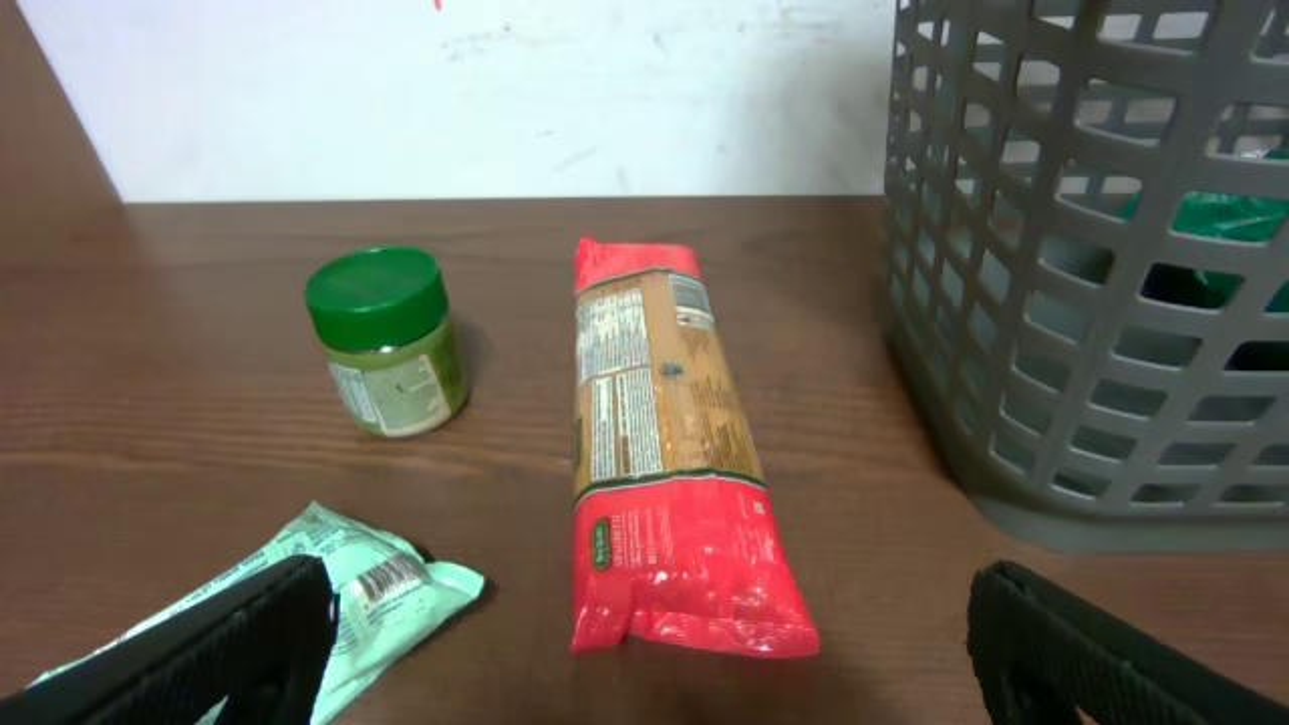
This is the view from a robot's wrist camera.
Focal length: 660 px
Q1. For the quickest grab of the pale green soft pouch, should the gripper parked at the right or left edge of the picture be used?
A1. left

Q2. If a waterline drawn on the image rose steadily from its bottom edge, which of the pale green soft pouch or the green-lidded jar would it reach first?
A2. the pale green soft pouch

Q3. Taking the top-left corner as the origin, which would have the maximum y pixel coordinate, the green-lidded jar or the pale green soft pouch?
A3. the pale green soft pouch

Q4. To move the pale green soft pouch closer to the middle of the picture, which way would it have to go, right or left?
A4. right

